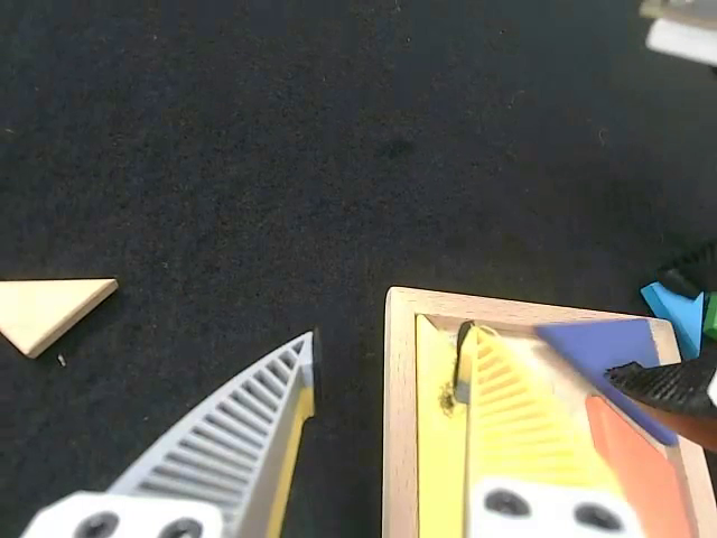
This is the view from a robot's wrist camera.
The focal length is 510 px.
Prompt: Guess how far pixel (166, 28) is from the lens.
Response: About 0.235 m.

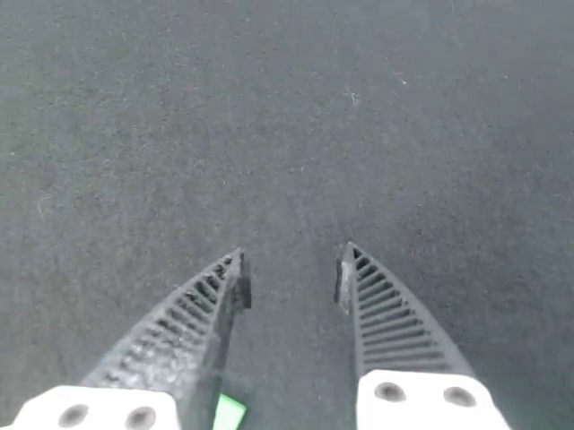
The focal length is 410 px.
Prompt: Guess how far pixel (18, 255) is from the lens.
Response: About 0.194 m.

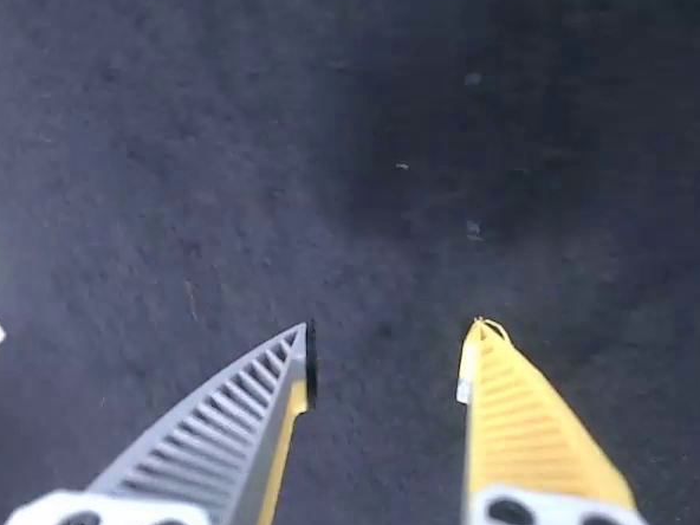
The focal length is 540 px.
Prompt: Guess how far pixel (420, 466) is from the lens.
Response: About 0.189 m.

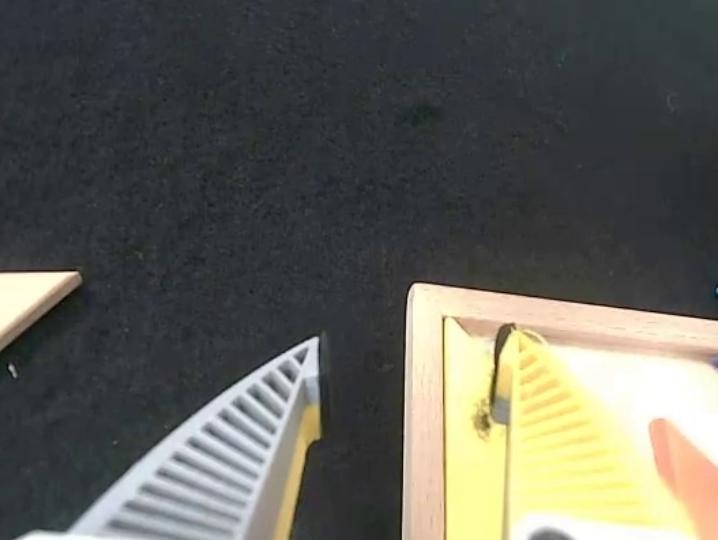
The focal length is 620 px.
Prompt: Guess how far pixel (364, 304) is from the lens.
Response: About 0.197 m.

